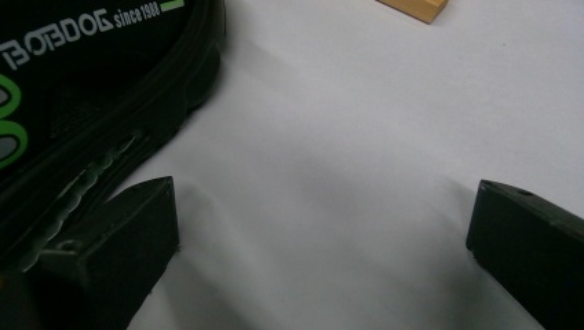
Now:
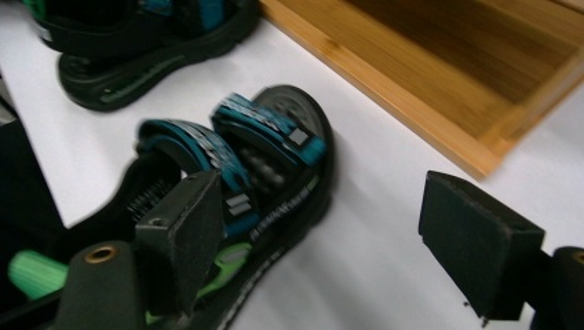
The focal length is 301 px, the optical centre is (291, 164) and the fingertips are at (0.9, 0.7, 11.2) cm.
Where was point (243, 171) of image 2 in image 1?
out of view
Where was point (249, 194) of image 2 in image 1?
out of view
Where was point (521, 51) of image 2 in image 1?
out of view
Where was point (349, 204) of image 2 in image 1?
[253, 72]
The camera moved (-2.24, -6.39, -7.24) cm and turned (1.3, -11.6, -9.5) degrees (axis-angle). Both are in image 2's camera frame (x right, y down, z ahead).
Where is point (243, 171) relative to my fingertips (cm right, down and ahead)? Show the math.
Same point in image 1: out of view, so can't triangulate
Depth ≈ 14.5 cm
Right of the camera = (x - centre x) * depth / focal length = (243 - 291) * 14.5 / 301 = -2.3 cm
Down from the camera = (y - centre y) * depth / focal length = (171 - 164) * 14.5 / 301 = 0.3 cm
Offset = (right, down, depth) - fingertips = (-2.3, 0.3, 14.5) - (0.9, 0.7, 11.2) = (-3.2, -0.4, 3.3) cm
Would the fingertips close on that exact spot? no
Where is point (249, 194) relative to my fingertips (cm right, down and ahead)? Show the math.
Same point in image 1: out of view, so can't triangulate
Depth ≈ 14.1 cm
Right of the camera = (x - centre x) * depth / focal length = (249 - 291) * 14.1 / 301 = -2.0 cm
Down from the camera = (y - centre y) * depth / focal length = (194 - 164) * 14.1 / 301 = 1.4 cm
Offset = (right, down, depth) - fingertips = (-2.0, 1.4, 14.1) - (0.9, 0.7, 11.2) = (-2.9, 0.7, 2.9) cm
Would the fingertips close on that exact spot? no
